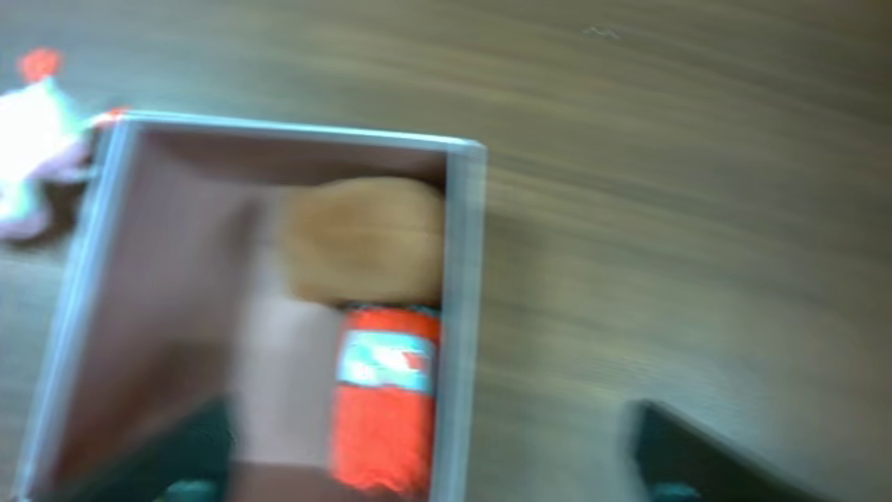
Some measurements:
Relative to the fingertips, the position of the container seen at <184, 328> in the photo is higher.
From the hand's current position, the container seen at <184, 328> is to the left.
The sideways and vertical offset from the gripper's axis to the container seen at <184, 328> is 0.174 m left and 0.103 m down.
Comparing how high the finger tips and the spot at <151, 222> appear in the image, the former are lower.
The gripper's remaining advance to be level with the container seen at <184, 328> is 0.180 m.
